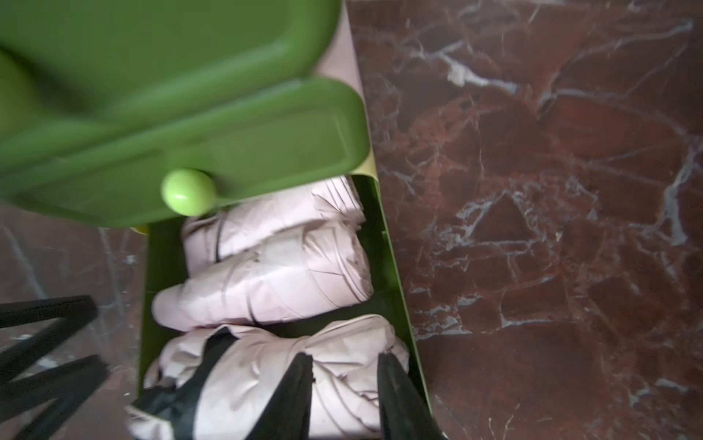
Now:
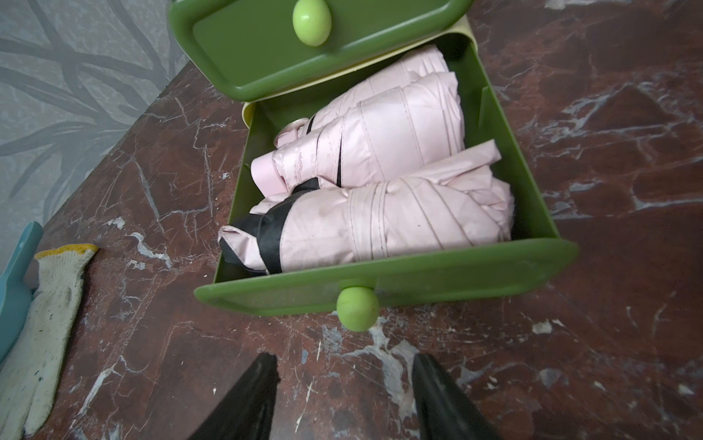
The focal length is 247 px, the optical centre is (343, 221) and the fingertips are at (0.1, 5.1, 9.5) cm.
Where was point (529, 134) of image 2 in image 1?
[430, 238]
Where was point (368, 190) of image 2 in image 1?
[278, 368]
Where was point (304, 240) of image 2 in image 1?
[217, 434]
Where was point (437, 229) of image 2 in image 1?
[339, 422]
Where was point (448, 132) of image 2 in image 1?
[351, 288]
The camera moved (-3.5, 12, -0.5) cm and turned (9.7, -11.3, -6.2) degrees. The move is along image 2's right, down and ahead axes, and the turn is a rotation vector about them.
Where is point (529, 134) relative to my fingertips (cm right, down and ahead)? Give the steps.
Same point in image 1: (430, 238)
Lens distortion: small
Corrected for the turn = (430, 238) rotated by (-9.7, 11.3, 6.2) degrees = (488, 298)
Shift in y = 298 - 134 = 164 px
Pixels from centre = 298 - 221 = 77 px
Depth = (focal length × move down - pixels from centre × move ahead) / shift = (247 × 12 - 77 × (-0.5)) / 164 = (2964 - (-38.5)) / 164 = 3002.5 / 164 = 18.3 cm
Right of the camera ≈ 13.8 cm
Down from the camera ≈ -6.1 cm
Offset = (right, down, depth) - fingertips = (13.8, -6.1, 18.3) - (0.1, 5.1, 9.5) = (13.7, -11.2, 8.8) cm
If I closed now, would that point be between the fingertips? no
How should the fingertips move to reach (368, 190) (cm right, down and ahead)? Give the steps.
Same point in image 1: (278, 368)
Lens distortion: small
Corrected for the turn = (278, 368) rotated by (-9.7, 11.3, 6.2) degrees = (305, 417)
Shift in y = 417 - 190 = 227 px
Pixels from centre = 417 - 221 = 196 px
Depth = (focal length × move down - pixels from centre × move ahead) / shift = (247 × 12 - 196 × (-0.5)) / 227 = (2964 - (-98)) / 227 = 3062 / 227 = 13.5 cm
Right of the camera = (x - centre x) × depth / focal length = (368 - 343) × 13.5 / 247 = 1.4 cm
Down from the camera = (y - centre y) × depth / focal length = (190 - 221) × 13.5 / 247 = -1.7 cm
Offset = (right, down, depth) - fingertips = (1.4, -1.7, 13.5) - (0.1, 5.1, 9.5) = (1.3, -6.8, 4.0) cm
If I closed now, would that point be between the fingertips? no
